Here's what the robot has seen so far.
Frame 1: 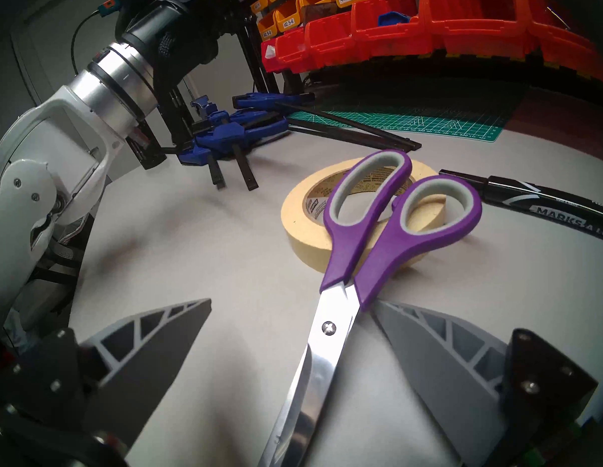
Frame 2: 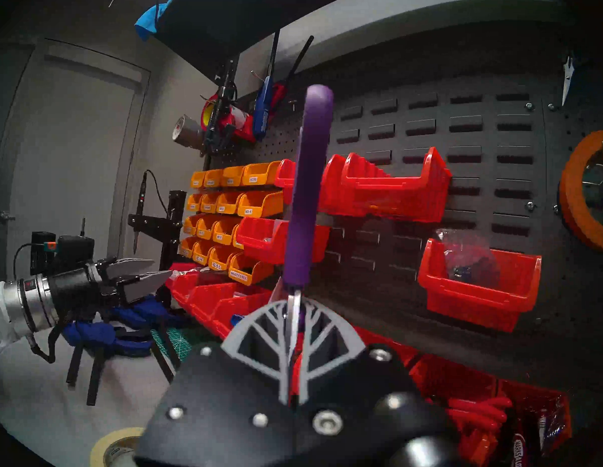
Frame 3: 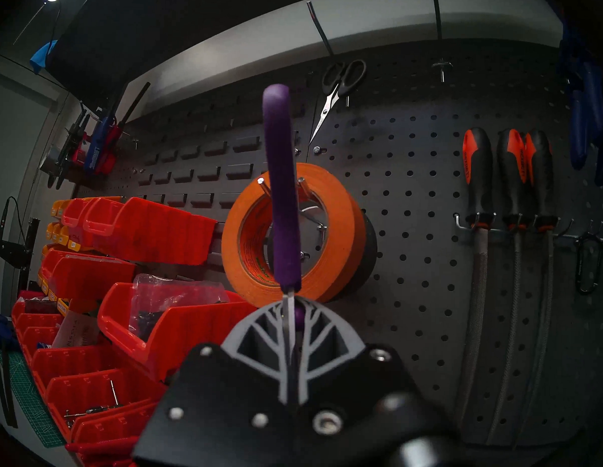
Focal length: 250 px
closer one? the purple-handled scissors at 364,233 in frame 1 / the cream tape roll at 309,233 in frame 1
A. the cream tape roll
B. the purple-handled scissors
B. the purple-handled scissors
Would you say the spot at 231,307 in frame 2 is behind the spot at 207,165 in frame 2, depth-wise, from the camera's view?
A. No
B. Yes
A. No
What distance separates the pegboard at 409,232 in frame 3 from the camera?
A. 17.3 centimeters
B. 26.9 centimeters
B. 26.9 centimeters
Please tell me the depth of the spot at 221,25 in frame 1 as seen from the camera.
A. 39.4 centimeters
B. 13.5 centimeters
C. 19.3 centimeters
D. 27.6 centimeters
C. 19.3 centimeters
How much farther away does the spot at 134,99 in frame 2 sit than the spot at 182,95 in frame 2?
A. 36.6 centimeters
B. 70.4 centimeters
A. 36.6 centimeters
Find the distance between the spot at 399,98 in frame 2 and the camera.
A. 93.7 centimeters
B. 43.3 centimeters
B. 43.3 centimeters
